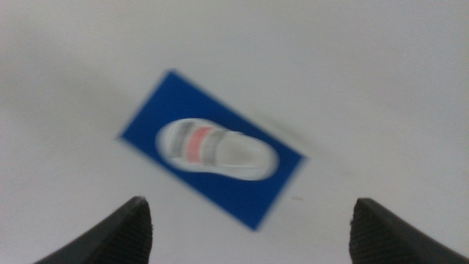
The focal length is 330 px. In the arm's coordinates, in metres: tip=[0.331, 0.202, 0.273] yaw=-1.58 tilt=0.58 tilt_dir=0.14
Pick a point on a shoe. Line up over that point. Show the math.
Shoe: pixel (216, 149)
Where the gripper would land: (264, 210)
Gap right in the image ≈ -0.050 m
Gap up in the image ≈ 0.064 m
Image right, in the arm's axes = (cos(yaw), sin(yaw)) = (cos(-1.58), sin(-1.58)) = (-0.009, -1.000)
Image up, in the arm's axes = (-sin(yaw), cos(yaw)) = (1.000, -0.009)
Move = gap right × image right + gap up × image up = -0.050 × (-0.009, -1.000) + 0.064 × (1.000, -0.009) = (0.064, 0.049) m
Target = tip + move = (0.331, 0.202) + (0.064, 0.049) = (0.395, 0.251) m
Distance to move = √(0.064² + 0.049²) = 0.081 m
Lined up before moving (within 0.02 m)? 0.081 ≥ 0.02, so no
